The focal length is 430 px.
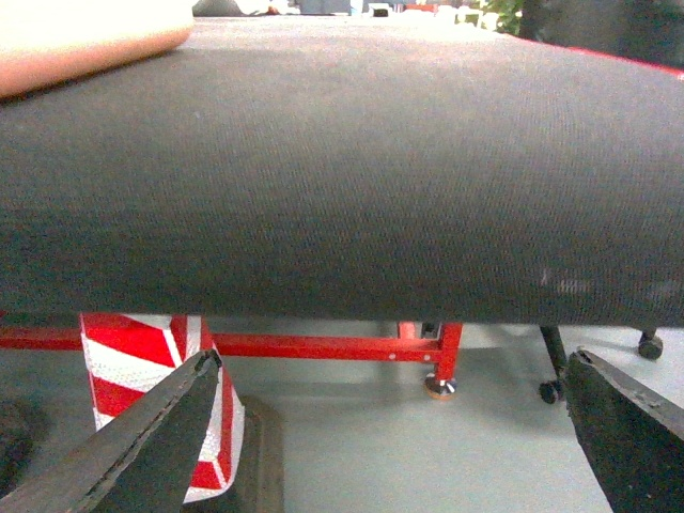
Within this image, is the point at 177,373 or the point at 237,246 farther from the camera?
the point at 237,246

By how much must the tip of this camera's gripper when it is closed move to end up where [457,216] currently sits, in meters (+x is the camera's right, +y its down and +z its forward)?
(0.033, -0.042, 0.064)

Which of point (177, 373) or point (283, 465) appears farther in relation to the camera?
point (283, 465)

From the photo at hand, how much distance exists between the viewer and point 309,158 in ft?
0.56

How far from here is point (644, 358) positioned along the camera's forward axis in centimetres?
118.9

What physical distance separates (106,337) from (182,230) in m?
0.52

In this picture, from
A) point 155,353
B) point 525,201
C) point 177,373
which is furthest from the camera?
point 155,353

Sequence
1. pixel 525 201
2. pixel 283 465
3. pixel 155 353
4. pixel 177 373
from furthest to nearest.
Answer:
1. pixel 283 465
2. pixel 155 353
3. pixel 525 201
4. pixel 177 373

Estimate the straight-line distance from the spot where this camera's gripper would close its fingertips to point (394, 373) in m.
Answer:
1.07

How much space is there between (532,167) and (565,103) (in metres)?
0.07

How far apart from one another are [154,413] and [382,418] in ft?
3.27

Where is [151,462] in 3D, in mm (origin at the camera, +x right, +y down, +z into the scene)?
(-35, 35, 76)

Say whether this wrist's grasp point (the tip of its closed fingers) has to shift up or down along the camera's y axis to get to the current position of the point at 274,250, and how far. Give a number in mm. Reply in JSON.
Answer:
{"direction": "up", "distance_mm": 29}

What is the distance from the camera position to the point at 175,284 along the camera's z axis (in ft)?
0.58

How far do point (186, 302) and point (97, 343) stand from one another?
0.51m

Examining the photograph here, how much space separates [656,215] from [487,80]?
0.15 meters

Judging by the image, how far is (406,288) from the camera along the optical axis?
0.17 metres

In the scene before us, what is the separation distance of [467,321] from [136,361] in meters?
0.57

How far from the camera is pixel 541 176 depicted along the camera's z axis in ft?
0.55

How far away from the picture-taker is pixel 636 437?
0.08 m

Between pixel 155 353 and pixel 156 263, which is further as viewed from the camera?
pixel 155 353

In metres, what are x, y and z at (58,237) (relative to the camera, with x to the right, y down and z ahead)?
(-0.114, -0.011, 0.168)

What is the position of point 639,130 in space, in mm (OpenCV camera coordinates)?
(124, -58, 182)

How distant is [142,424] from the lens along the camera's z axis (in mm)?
76

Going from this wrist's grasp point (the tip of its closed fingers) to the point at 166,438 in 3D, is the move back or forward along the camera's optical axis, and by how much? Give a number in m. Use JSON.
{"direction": "back", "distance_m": 0.020}

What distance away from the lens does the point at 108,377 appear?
620mm

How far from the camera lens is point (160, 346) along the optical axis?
612mm
